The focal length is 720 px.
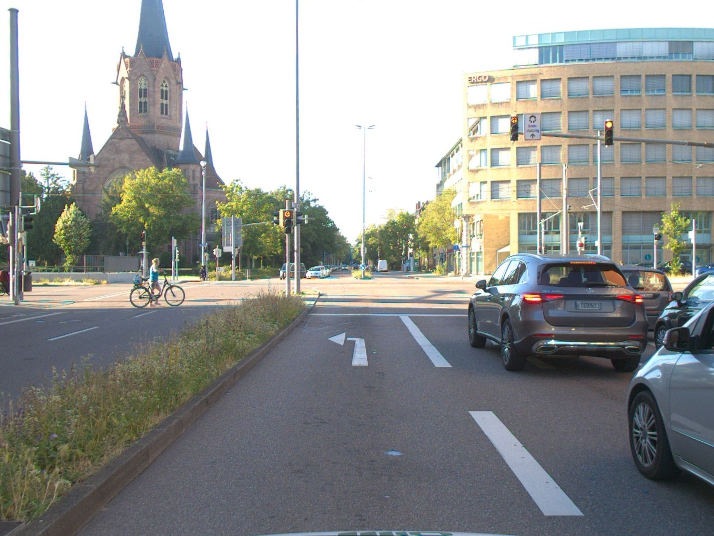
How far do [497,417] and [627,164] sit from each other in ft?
254

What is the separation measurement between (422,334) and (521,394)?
268 inches

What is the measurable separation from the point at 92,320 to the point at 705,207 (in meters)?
74.1

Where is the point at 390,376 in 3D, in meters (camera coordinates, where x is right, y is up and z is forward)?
(0.45, -1.38, 9.61)

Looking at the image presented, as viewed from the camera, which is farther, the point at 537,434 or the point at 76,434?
the point at 537,434

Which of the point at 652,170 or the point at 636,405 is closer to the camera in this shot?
the point at 636,405

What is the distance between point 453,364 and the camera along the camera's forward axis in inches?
426

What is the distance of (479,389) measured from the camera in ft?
28.5

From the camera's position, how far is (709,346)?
4.63 m

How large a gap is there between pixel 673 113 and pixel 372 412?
80778 millimetres

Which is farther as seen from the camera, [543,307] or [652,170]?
[652,170]

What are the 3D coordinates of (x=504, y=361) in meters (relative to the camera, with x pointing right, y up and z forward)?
(2.32, -1.39, 11.30)

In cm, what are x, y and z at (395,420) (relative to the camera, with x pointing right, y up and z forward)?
(37, -142, 704)

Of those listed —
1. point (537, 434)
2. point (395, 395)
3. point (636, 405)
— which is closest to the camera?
point (636, 405)

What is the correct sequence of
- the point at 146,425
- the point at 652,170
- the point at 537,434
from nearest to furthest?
the point at 146,425 → the point at 537,434 → the point at 652,170

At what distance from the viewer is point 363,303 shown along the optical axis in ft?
82.1

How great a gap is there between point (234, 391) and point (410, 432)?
8.51 feet

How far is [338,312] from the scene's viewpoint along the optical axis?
2139cm

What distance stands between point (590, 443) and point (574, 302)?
3.79 meters

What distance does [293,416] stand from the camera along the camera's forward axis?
23.5 feet

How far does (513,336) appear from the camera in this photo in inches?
406

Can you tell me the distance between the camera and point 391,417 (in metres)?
7.14

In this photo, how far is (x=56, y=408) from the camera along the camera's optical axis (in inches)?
225
